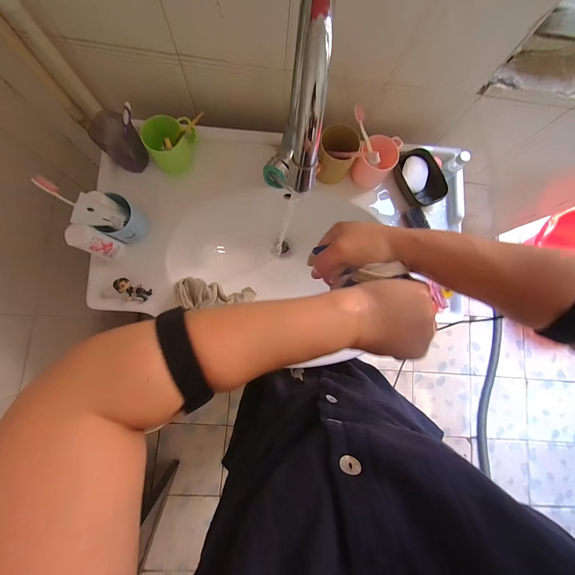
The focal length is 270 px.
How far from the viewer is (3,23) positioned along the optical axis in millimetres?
448

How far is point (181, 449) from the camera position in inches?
49.02

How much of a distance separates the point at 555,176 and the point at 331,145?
1157 millimetres

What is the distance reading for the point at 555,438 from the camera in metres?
1.41

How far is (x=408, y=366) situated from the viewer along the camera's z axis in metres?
1.36

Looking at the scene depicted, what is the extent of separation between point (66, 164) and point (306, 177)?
0.83m

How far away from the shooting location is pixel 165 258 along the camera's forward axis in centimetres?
57.0

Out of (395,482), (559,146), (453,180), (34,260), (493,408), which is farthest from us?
(493,408)

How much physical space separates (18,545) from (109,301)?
47.9 centimetres

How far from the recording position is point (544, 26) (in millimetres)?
469

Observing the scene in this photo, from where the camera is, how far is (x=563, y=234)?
4.621 ft

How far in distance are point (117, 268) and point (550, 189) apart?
161.1 cm

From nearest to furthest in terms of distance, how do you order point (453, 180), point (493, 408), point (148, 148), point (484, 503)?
point (484, 503), point (148, 148), point (453, 180), point (493, 408)

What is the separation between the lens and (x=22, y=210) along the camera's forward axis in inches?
25.78

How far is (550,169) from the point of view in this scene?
3.610 ft

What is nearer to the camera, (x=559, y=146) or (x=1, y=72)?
(x=1, y=72)

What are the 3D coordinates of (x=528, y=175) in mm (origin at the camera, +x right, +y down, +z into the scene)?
(1086, -507, 1210)

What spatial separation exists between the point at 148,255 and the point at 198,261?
107 mm

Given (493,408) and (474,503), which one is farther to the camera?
(493,408)

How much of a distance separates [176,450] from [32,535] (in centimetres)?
133.5

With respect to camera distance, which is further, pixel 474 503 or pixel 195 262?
pixel 195 262

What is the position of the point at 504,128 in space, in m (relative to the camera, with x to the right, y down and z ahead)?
(0.990, -0.725, 1.225)

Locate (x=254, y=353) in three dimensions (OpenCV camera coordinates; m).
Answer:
(-0.025, 0.050, 0.204)
